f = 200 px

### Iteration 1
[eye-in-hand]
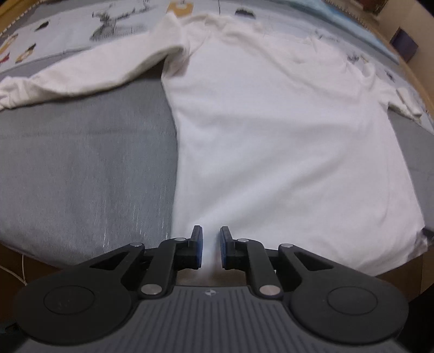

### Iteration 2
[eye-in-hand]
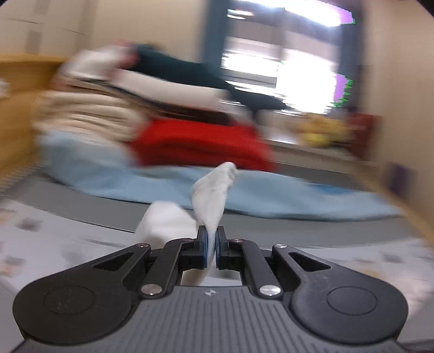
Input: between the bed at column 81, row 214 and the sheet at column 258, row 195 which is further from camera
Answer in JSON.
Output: {"value": "sheet"}
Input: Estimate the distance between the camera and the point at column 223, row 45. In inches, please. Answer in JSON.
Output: {"value_in": 59.8}
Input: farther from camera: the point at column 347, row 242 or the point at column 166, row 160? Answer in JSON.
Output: {"value": "point at column 166, row 160"}
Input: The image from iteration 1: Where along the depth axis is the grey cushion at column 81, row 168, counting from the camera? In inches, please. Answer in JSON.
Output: {"value_in": 7.2}
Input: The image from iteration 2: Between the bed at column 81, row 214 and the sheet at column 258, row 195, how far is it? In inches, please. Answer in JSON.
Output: {"value_in": 23.6}
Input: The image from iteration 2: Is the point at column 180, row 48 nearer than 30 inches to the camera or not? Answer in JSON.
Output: {"value": false}
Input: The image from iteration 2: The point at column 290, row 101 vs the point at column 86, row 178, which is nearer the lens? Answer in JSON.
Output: {"value": "point at column 86, row 178"}
